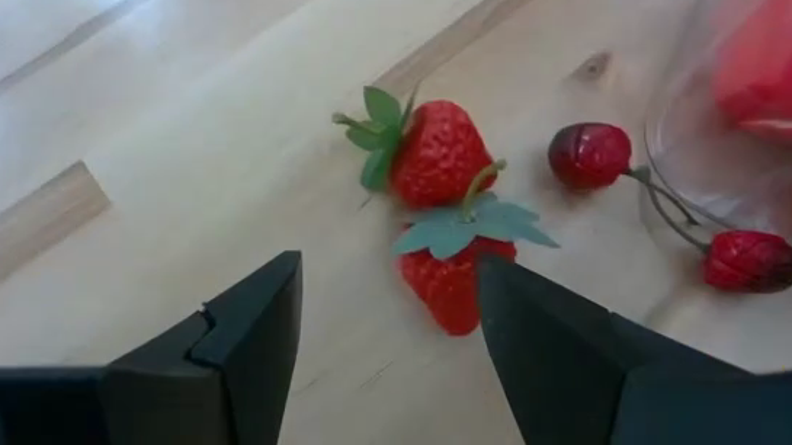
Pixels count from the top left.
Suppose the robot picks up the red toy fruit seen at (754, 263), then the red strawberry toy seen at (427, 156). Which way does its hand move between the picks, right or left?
left
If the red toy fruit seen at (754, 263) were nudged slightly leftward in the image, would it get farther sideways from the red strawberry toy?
no
